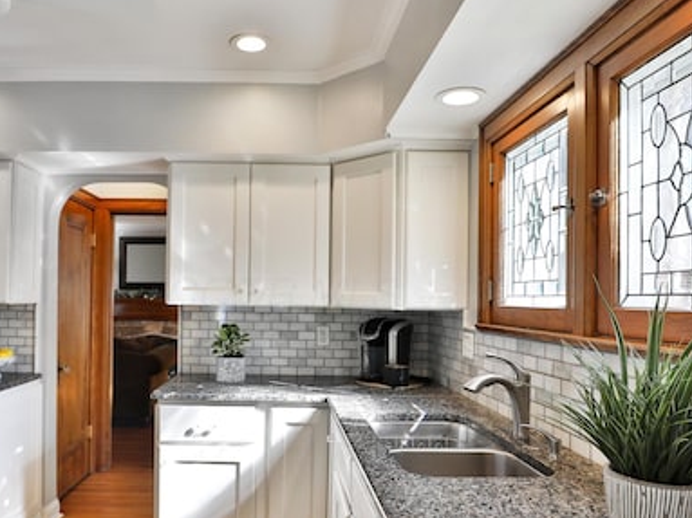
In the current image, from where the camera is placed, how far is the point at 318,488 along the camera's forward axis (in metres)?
2.37

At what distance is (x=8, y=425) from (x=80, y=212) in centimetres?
158

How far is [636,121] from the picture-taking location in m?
1.55

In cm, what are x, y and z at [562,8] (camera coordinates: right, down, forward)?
(57, -67, 153)

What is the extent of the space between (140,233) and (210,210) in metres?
2.95

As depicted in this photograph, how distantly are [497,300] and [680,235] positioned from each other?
1.05m

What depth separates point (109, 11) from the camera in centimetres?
187

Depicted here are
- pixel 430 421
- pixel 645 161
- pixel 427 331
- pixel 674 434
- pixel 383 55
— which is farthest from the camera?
pixel 427 331

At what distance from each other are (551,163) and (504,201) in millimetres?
409

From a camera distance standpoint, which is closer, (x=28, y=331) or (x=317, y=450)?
(x=317, y=450)

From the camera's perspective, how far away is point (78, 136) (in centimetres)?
255

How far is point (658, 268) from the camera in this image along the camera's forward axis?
1.43m

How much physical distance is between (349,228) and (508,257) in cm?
82

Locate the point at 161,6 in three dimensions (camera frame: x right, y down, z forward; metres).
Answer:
(-0.75, -1.01, 2.06)

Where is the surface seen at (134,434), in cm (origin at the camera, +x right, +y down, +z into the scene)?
(-209, 173, 475)

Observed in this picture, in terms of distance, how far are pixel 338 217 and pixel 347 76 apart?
0.70 metres

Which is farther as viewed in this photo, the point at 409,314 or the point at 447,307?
the point at 409,314

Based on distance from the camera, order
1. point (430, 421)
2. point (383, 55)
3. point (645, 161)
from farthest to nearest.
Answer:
point (383, 55), point (430, 421), point (645, 161)

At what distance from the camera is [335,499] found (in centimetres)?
207

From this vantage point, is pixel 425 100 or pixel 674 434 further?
pixel 425 100

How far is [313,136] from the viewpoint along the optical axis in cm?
271

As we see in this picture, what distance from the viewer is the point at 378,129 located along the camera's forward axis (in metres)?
2.48

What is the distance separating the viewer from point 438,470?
1746mm
